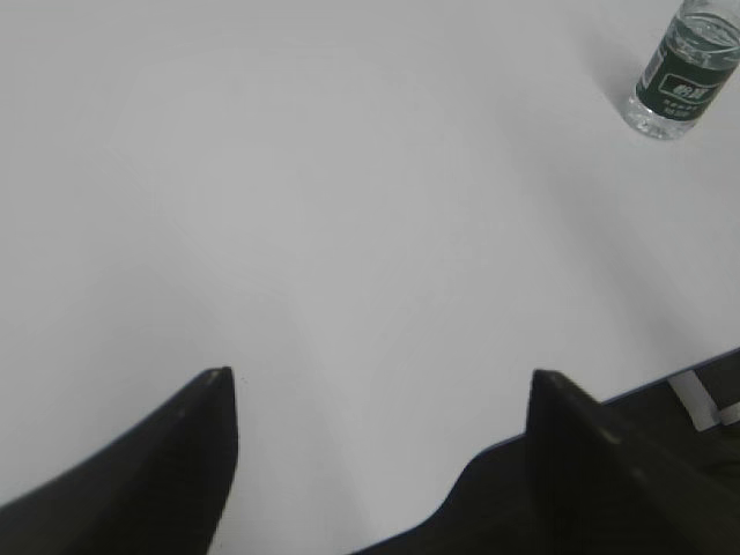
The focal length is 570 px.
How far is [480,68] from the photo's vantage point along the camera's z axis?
21.33 inches

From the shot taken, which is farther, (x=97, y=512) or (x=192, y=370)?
(x=192, y=370)

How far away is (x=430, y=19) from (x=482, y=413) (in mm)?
408

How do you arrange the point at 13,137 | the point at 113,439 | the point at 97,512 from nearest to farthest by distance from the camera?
1. the point at 97,512
2. the point at 113,439
3. the point at 13,137

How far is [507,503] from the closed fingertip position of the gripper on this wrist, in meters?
0.252

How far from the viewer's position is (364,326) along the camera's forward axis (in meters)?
0.390

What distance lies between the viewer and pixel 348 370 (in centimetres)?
37.2

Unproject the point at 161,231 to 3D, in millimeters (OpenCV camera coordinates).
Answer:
(-156, -20, 426)

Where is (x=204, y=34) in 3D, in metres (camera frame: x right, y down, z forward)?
(-0.161, -0.218, 0.555)

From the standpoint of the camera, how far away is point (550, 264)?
16.66 inches

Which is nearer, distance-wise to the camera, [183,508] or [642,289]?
[183,508]

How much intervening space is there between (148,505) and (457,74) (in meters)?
0.514

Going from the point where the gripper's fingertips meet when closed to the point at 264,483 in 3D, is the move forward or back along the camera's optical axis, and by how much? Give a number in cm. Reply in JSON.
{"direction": "forward", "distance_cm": 21.2}

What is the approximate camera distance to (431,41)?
56.2 centimetres

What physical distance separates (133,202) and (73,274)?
71 millimetres

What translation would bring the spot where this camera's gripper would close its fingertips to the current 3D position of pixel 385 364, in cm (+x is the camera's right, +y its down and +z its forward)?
(0.8, 3.8, 25.5)

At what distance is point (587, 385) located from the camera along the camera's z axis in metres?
0.372

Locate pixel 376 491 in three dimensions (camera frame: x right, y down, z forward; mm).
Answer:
(4, 136, 333)

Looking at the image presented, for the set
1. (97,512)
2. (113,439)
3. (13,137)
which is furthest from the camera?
(13,137)

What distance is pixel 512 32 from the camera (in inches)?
22.56

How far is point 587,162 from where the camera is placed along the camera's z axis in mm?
482

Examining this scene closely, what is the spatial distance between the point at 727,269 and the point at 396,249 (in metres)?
0.246

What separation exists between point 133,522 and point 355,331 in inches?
12.37

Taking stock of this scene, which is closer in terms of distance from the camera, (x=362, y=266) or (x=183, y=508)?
(x=183, y=508)

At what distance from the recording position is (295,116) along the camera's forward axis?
1.636 ft

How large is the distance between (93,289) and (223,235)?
3.76 inches

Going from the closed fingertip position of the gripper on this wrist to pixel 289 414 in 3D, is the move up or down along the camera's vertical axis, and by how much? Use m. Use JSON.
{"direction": "down", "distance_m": 0.065}
